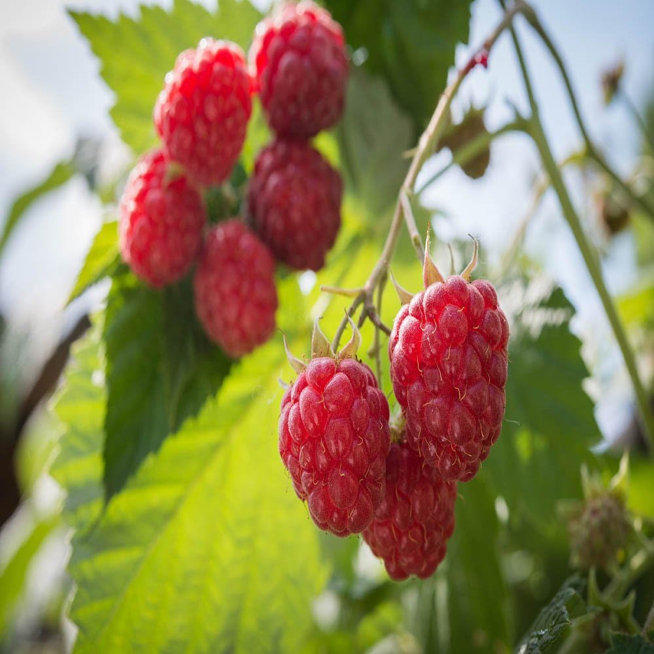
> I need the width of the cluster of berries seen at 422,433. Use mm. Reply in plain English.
The span of the cluster of berries seen at 422,433 from edge to edge is 35 mm.
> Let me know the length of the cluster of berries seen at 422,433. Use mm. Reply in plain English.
Judging from the image, the cluster of berries seen at 422,433 is about 51 mm long.
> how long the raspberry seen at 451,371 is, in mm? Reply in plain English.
Tip to tip, the raspberry seen at 451,371 measures about 38 mm.
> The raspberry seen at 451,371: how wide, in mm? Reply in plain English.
Edge to edge, the raspberry seen at 451,371 spans 18 mm.
